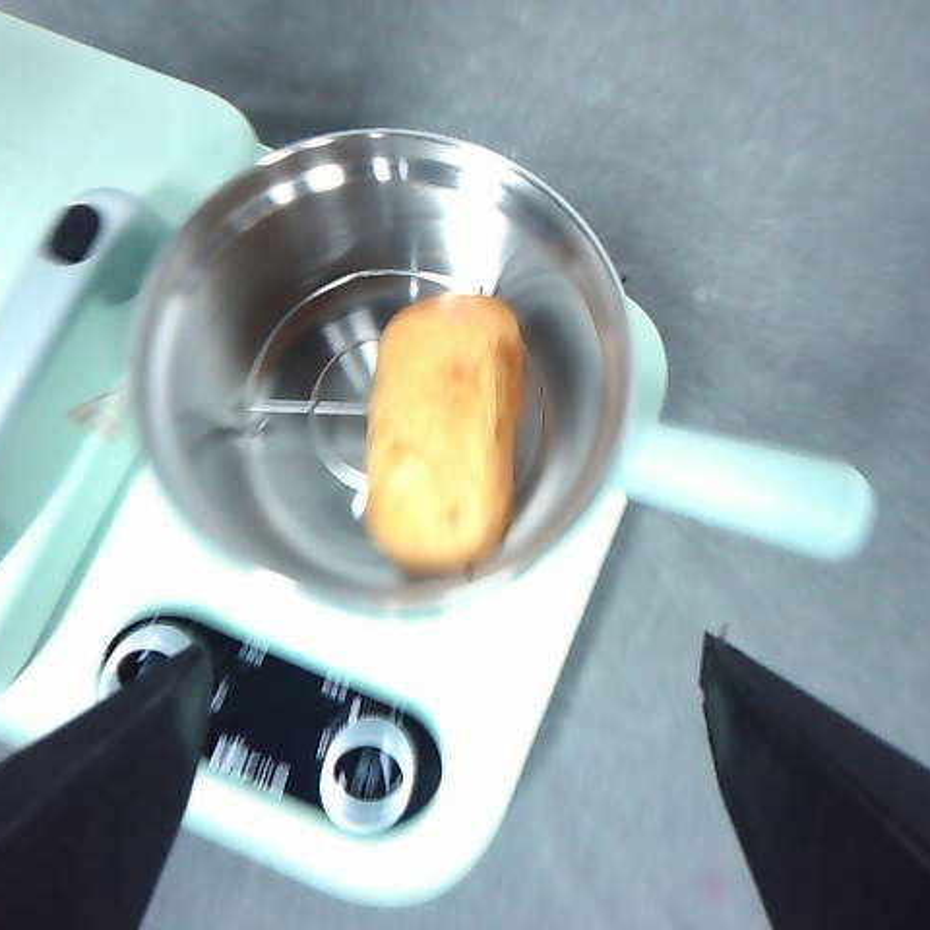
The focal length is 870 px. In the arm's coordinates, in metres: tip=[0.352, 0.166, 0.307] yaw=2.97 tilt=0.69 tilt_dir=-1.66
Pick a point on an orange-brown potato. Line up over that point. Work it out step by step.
Orange-brown potato: pixel (444, 433)
Spot straight below the gripper: (487, 719)
Gap right in the picture ≈ -0.011 m
Gap up in the picture ≈ 0.080 m
Picture right, in the arm's axes = (cos(yaw), sin(yaw)) = (cos(2.97), sin(2.97)) = (-0.985, 0.171)
Picture up, in the arm's axes = (-sin(yaw), cos(yaw)) = (-0.171, -0.985)
Move = gap right × picture right + gap up × picture up = -0.011 × (-0.985, 0.171) + 0.080 × (-0.171, -0.985) = (-0.003, -0.081) m
New position = tip + move = (0.352, 0.166) + (-0.003, -0.081) = (0.349, 0.085) m
Distance to move = √((-0.003)² + (-0.081)²) = 0.081 m
Already lined up (within 0.02 m)? 0.081 ≥ 0.02, so no
